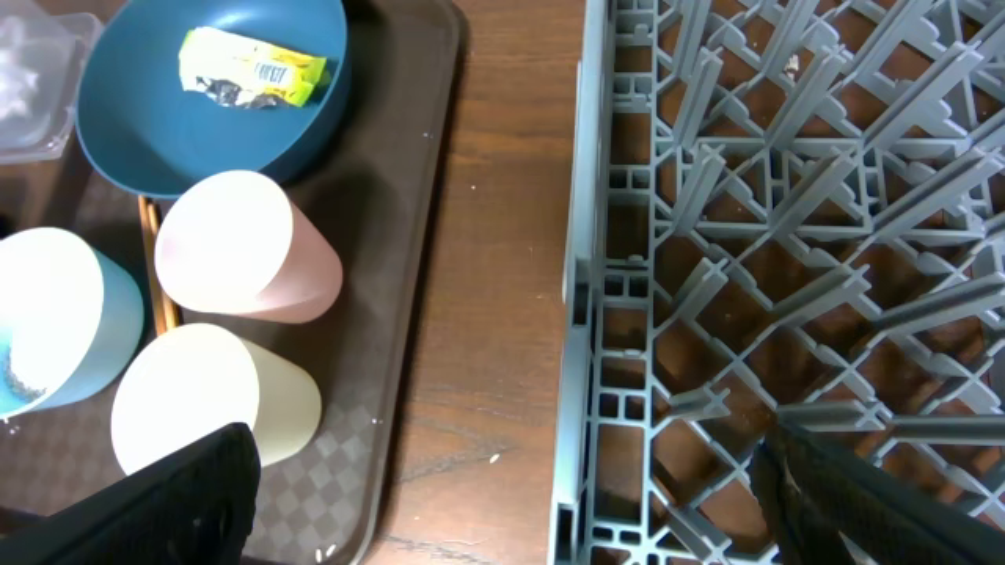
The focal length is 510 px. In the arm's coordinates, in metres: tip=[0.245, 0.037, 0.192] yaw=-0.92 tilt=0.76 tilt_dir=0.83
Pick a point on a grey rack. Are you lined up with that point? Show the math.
Grey rack: pixel (787, 214)
Going straight down, the gripper lands at: (559, 455)
Offset right in the image ≈ 0.125 m
Offset up in the image ≈ 0.121 m
Image right, in the arm's axes = (cos(yaw), sin(yaw)) = (cos(-0.92), sin(-0.92)) = (0.606, -0.796)
Image up, in the arm's axes = (-sin(yaw), cos(yaw)) = (0.796, 0.606)
Move = offset right × image right + offset up × image up = 0.125 × (0.606, -0.796) + 0.121 × (0.796, 0.606) = (0.172, -0.026) m
Target = tip + move = (0.245, 0.037) + (0.172, -0.026) = (0.417, 0.011) m
Length of the move = √(0.172² + (-0.026)²) = 0.174 m
Lined up (within 0.02 m)? 0.174 ≥ 0.02, so no
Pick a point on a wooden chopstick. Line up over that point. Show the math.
Wooden chopstick: pixel (162, 311)
Going straight down, the gripper lands at: (559, 455)
Offset right in the image ≈ -0.266 m
Offset up in the image ≈ 0.090 m
Image right, in the arm's axes = (cos(yaw), sin(yaw)) = (cos(-0.92), sin(-0.92)) = (0.606, -0.796)
Image up, in the arm's axes = (-sin(yaw), cos(yaw)) = (0.796, 0.606)
Move = offset right × image right + offset up × image up = -0.266 × (0.606, -0.796) + 0.090 × (0.796, 0.606) = (-0.090, 0.266) m
Target = tip + move = (0.245, 0.037) + (-0.090, 0.266) = (0.155, 0.303) m
Length of the move = √((-0.090)² + 0.266²) = 0.281 m
Lined up to begin with (within 0.02 m)? 0.281 ≥ 0.02, so no
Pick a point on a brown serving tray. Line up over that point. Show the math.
Brown serving tray: pixel (365, 193)
Going straight down, the gripper lands at: (559, 455)
Offset right in the image ≈ -0.126 m
Offset up in the image ≈ 0.169 m
Image right, in the arm's axes = (cos(yaw), sin(yaw)) = (cos(-0.92), sin(-0.92)) = (0.606, -0.796)
Image up, in the arm's axes = (-sin(yaw), cos(yaw)) = (0.796, 0.606)
Move = offset right × image right + offset up × image up = -0.126 × (0.606, -0.796) + 0.169 × (0.796, 0.606) = (0.058, 0.203) m
Target = tip + move = (0.245, 0.037) + (0.058, 0.203) = (0.303, 0.240) m
Length of the move = √(0.058² + 0.203²) = 0.211 m
Lined up to begin with (within 0.02 m)? 0.211 ≥ 0.02, so no
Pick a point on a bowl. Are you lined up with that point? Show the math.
Bowl: pixel (162, 138)
Going straight down, the gripper lands at: (559, 455)
Offset right in the image ≈ -0.288 m
Offset up in the image ≈ 0.222 m
Image right, in the arm's axes = (cos(yaw), sin(yaw)) = (cos(-0.92), sin(-0.92)) = (0.606, -0.796)
Image up, in the arm's axes = (-sin(yaw), cos(yaw)) = (0.796, 0.606)
Move = offset right × image right + offset up × image up = -0.288 × (0.606, -0.796) + 0.222 × (0.796, 0.606) = (0.002, 0.364) m
Target = tip + move = (0.245, 0.037) + (0.002, 0.364) = (0.247, 0.401) m
Length of the move = √(0.002² + 0.364²) = 0.364 m
Lined up (within 0.02 m)? 0.364 ≥ 0.02, so no
